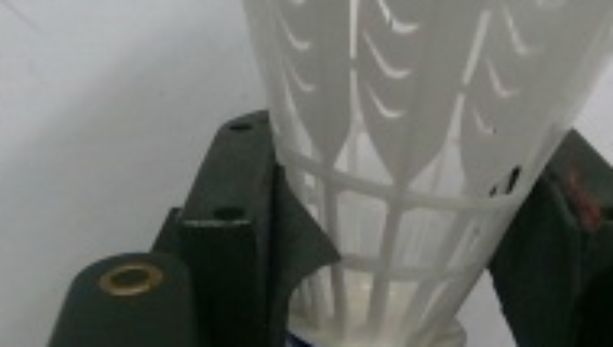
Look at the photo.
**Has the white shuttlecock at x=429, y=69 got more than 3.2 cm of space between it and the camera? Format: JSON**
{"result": true}

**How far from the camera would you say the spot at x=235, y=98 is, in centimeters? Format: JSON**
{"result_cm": 15.7}

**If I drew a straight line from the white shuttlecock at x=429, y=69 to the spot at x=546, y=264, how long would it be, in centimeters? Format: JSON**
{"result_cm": 3.0}

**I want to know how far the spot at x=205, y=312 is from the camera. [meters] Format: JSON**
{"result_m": 0.083}

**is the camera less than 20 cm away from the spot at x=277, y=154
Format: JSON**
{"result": true}

